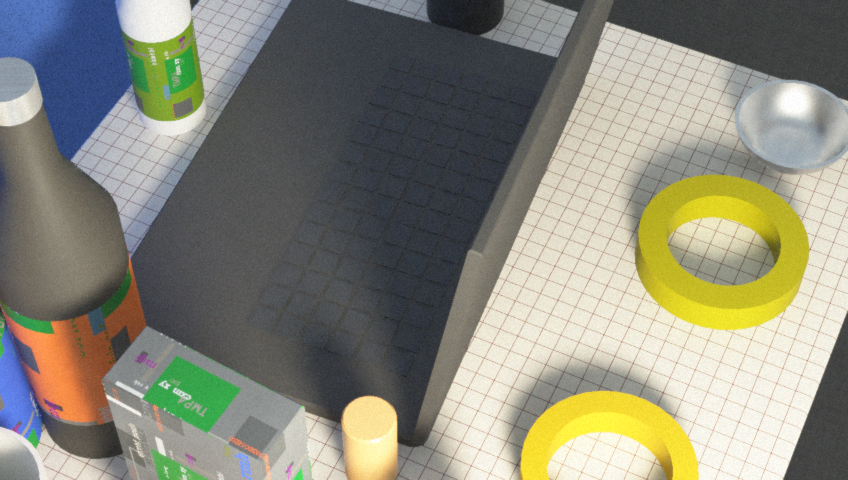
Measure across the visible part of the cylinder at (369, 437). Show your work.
Actual span ~ 3.1 cm
Endpoints: (343, 438), (396, 437)
Span in pixels = sqrt((396 - 343)**2 + (438 - 437)**2) = 53 px
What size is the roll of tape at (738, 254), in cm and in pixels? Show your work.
Actual span ~ 11.3 cm
Endpoints: (637, 238), (806, 266)
Span in pixels = sqrt((806 - 637)**2 + (266 - 238)**2) = 171 px
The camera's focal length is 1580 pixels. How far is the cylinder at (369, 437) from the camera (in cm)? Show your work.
Distance = focal length * actual span / span in pixels = 1580 * 3.1 / 53 = 92.4 cm
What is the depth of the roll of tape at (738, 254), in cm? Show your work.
Distance = focal length * actual span / span in pixels = 1580 * 11.3 / 171 = 104.4 cm
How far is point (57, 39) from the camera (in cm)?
130.8
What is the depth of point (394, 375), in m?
1.01
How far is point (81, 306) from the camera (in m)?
0.86
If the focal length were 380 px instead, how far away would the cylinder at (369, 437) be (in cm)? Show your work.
Distance = focal length * actual span / span in pixels = 380 * 3.1 / 53 = 22.2 cm
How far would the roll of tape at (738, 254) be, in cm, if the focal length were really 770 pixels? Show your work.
Distance = focal length * actual span / span in pixels = 770 * 11.3 / 171 = 50.9 cm
